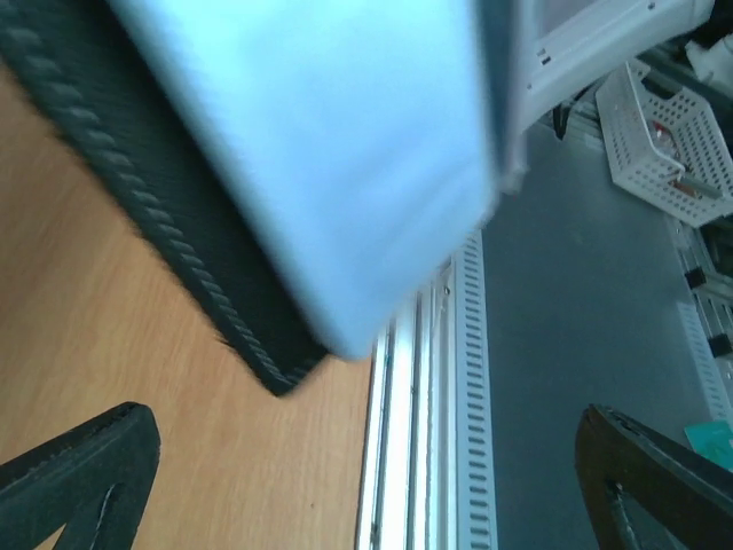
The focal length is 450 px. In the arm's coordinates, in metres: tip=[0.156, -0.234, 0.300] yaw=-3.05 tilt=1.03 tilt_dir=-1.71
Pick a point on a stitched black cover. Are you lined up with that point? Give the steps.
Stitched black cover: at (67, 50)
Going straight down, the gripper lands at: (230, 505)
Error right in the picture ≈ -0.056 m
Error up in the picture ≈ 0.025 m
Picture right, in the arm's axes = (cos(yaw), sin(yaw)) = (cos(-3.05), sin(-3.05)) = (-0.996, -0.091)
Picture up, in the arm's axes = (-sin(yaw), cos(yaw)) = (0.091, -0.996)
Move = error right × picture right + error up × picture up = -0.056 × (-0.996, -0.091) + 0.025 × (0.091, -0.996) = (0.058, -0.020) m
Goal = tip + move = (0.156, -0.234) + (0.058, -0.020) = (0.214, -0.254) m
Distance to move = √(0.058² + (-0.020)²) = 0.061 m
Lined up (within 0.02 m)? 0.061 ≥ 0.02, so no
